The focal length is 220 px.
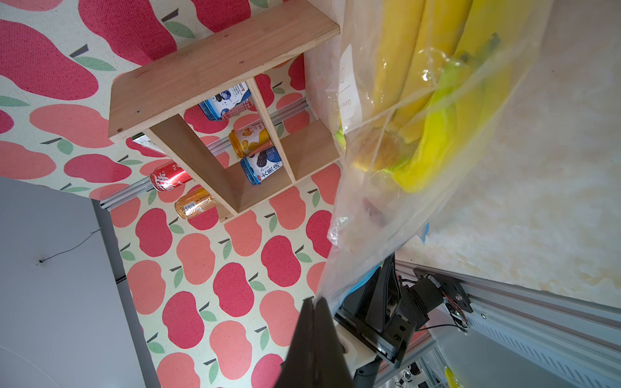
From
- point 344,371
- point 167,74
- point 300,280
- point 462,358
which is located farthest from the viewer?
point 300,280

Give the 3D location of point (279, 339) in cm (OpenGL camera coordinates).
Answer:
(-12.0, -53.1, -81.3)

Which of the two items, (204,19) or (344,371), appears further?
(204,19)

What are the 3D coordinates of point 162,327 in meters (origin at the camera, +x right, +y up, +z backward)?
(-0.559, -0.488, -0.808)

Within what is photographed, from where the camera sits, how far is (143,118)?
15.94 inches

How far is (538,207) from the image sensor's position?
0.241m

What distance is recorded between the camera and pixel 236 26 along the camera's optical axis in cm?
52.4

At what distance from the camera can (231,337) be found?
31.88 inches

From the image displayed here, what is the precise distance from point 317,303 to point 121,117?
0.524 meters

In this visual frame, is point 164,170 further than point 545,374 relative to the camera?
Yes

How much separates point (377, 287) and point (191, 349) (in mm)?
896

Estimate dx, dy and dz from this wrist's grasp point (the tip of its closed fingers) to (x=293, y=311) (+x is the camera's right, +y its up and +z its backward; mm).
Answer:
(-70, -396, -739)

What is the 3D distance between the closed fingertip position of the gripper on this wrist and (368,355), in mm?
172

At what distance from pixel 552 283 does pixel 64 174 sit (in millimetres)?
1225

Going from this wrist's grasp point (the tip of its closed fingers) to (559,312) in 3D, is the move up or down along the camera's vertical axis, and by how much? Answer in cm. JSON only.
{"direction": "down", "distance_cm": 9.8}

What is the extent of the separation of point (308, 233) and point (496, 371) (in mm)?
630

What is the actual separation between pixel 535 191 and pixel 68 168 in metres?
1.153

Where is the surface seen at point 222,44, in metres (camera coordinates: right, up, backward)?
(-0.204, 0.303, -0.493)

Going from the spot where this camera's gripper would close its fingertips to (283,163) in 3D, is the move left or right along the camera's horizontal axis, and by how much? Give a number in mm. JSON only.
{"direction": "left", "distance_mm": 90}

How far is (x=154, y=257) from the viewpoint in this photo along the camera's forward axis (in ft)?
2.842

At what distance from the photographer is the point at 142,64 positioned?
55.5 centimetres

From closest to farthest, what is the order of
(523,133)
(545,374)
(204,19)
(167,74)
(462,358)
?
(523,133), (545,374), (167,74), (204,19), (462,358)

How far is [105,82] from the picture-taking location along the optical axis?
1.812 ft

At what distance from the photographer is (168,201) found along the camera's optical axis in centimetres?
92.8

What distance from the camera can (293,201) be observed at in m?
0.930

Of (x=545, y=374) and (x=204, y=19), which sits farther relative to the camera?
(x=204, y=19)

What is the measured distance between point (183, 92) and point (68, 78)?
34.0 cm
